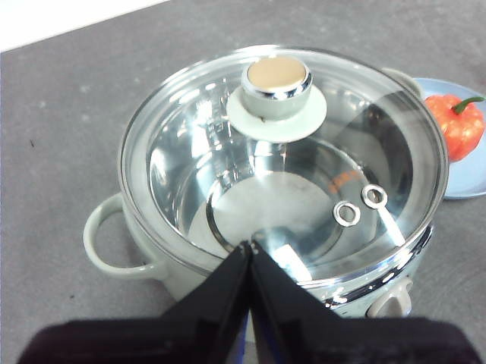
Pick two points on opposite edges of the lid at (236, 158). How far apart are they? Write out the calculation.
Physical span ≈ 23.8 cm
Edges: (121, 149), (446, 177)
Span in pixels = sqrt((446 - 121)^2 + (177 - 149)^2) = 326 px
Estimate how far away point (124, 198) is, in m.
0.237
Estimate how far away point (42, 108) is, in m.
0.527
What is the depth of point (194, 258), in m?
0.208
